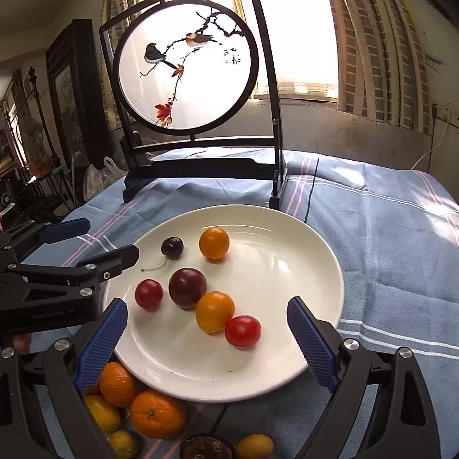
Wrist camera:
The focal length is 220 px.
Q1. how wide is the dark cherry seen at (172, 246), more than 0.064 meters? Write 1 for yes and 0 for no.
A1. 0

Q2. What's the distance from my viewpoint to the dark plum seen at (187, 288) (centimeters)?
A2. Along the camera's viewing axis, the dark plum seen at (187, 288) is 20.6 centimeters out.

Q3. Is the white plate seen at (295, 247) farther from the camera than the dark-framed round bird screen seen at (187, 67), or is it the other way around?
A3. Of the white plate seen at (295, 247) and the dark-framed round bird screen seen at (187, 67), the one with the larger depth is the dark-framed round bird screen.

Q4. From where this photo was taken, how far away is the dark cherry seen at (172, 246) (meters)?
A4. The dark cherry seen at (172, 246) sits 0.275 meters from the camera.

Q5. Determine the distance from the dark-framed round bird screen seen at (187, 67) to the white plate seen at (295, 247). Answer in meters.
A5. Between the dark-framed round bird screen seen at (187, 67) and the white plate seen at (295, 247), the distance is 0.360 meters.

